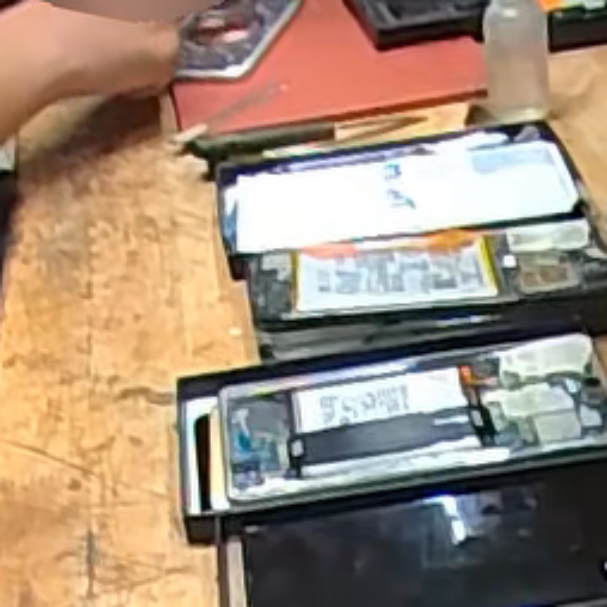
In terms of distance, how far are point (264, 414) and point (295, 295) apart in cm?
7.4

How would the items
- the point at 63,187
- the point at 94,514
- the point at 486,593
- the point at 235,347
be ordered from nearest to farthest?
the point at 486,593, the point at 94,514, the point at 235,347, the point at 63,187

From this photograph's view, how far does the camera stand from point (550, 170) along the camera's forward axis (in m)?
0.695

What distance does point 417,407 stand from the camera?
0.554 meters

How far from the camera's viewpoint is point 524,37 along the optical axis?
81.4 cm

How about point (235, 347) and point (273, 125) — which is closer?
point (235, 347)

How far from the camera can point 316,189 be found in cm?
72.0

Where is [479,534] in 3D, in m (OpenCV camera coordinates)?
(0.066, 0.086, 0.497)

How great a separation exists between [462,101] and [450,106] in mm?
15

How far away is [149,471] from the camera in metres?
0.564

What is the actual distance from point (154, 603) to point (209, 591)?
21 millimetres

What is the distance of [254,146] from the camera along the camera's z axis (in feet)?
2.530

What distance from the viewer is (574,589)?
18.43 inches

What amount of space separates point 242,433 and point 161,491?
1.59 inches

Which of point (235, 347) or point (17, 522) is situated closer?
point (17, 522)

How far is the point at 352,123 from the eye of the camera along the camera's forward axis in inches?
31.40

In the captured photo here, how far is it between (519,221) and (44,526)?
27.3cm

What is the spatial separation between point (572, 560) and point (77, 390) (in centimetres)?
24.8

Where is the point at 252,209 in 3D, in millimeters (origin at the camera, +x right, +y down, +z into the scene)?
(-27, -49, 726)

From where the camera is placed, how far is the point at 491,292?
0.608 m

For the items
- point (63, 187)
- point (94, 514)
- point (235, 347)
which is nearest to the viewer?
point (94, 514)

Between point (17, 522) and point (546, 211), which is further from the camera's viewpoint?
point (546, 211)

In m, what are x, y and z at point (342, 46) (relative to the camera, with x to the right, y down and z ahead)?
(0.027, -0.167, 0.898)
